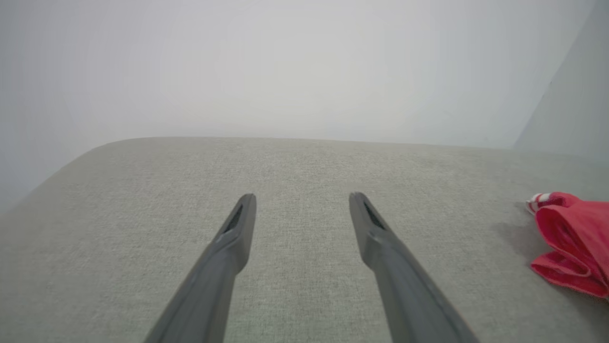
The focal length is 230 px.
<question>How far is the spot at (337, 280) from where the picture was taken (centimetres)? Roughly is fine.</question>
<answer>20</answer>
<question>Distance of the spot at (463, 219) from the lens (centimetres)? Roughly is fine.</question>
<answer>26</answer>
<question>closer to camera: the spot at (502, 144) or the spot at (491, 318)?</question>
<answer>spot at (491, 318)</answer>
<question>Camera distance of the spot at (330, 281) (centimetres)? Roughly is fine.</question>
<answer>19</answer>
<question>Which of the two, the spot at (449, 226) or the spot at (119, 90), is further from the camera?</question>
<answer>spot at (119, 90)</answer>
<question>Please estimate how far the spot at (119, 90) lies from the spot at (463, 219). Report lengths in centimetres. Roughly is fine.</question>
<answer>71</answer>
